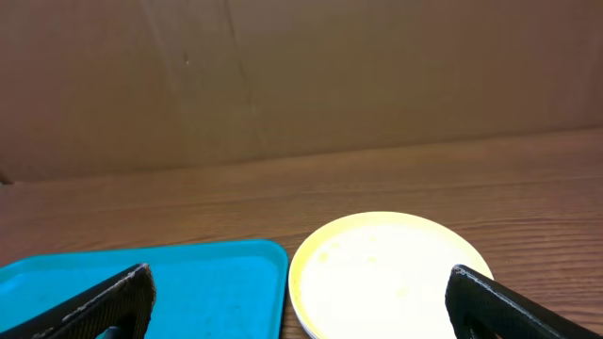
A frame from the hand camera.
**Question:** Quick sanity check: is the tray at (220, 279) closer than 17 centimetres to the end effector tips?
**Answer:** No

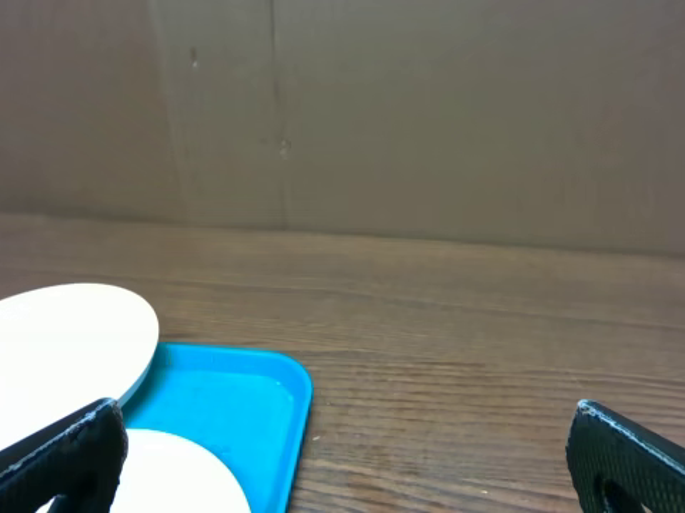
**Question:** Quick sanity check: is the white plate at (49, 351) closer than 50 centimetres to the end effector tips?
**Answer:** Yes

